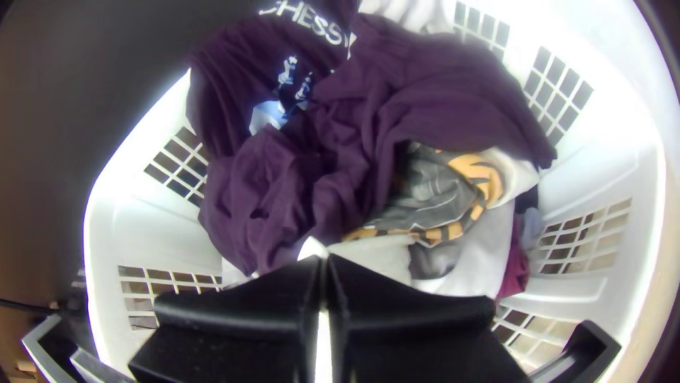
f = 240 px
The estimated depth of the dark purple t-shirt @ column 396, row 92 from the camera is 0.23 metres.
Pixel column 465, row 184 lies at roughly 0.20 metres from the camera.
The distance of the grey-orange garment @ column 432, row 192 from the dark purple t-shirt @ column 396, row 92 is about 0.11 metres.
